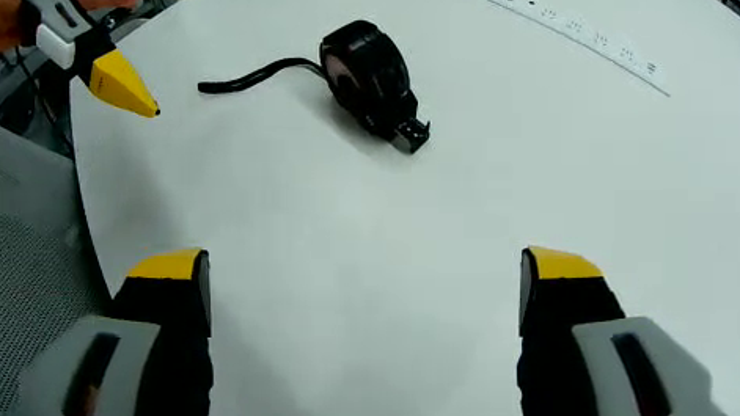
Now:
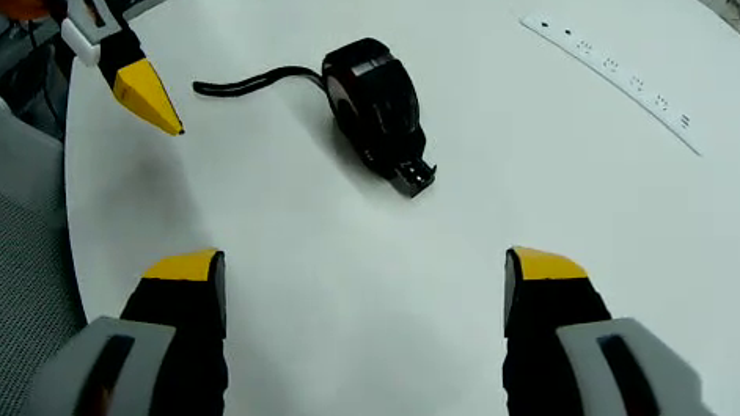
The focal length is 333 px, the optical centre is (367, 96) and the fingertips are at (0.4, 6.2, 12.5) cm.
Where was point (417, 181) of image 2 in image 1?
[415, 138]
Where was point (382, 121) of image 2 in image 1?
[379, 87]
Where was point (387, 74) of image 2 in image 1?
[378, 47]
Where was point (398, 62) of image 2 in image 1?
[386, 35]
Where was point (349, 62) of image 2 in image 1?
[345, 40]
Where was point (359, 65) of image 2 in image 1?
[353, 42]
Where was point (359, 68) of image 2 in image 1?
[354, 44]
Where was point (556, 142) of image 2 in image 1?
[533, 95]
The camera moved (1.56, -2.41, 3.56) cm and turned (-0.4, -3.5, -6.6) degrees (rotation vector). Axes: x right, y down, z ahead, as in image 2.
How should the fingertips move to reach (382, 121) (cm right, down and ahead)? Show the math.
Same point in image 1: (379, 87)
Lens distortion: small
Without the rotation = (379, 87) rotated by (0.4, 3.5, 6.6) degrees = (400, 87)
Shift in y = 87 - 121 = -34 px
Pixels from centre = 87 - 96 = -9 px
Depth = (focal length * move down - pixels from centre * move ahead) / shift = (333 * (-2.41) - (-9) * 3.56) / (-34) = (-802.53 - (-32.04)) / (-34) = -770.49 / (-34) = 22.7 cm
Right of the camera = (x - centre x) * depth / focal length = (382 - 367) * 22.7 / 333 = 1.0 cm
Down from the camera = (y - centre y) * depth / focal length = (121 - 96) * 22.7 / 333 = 1.7 cm
Offset = (right, down, depth) - fingertips = (1.0, 1.7, 22.7) - (0.4, 6.2, 12.5) = (0.6, -4.5, 10.2) cm
Between the fingers? no
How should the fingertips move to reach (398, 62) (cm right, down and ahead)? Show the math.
Same point in image 1: (386, 35)
Lens distortion: small
Without the rotation = (386, 35) rotated by (0.4, 3.5, 6.6) degrees = (414, 36)
Shift in y = 36 - 62 = -26 px
Pixels from centre = 36 - 96 = -60 px
Depth = (focal length * move down - pixels from centre * move ahead) / shift = (333 * (-2.41) - (-60) * 3.56) / (-26) = (-802.53 - (-213.6)) / (-26) = -588.93 / (-26) = 22.7 cm
Right of the camera = (x - centre x) * depth / focal length = (398 - 367) * 22.7 / 333 = 2.1 cm
Down from the camera = (y - centre y) * depth / focal length = (62 - 96) * 22.7 / 333 = -2.3 cm
Offset = (right, down, depth) - fingertips = (2.1, -2.3, 22.7) - (0.4, 6.2, 12.5) = (1.7, -8.5, 10.2) cm
Between the fingers? no
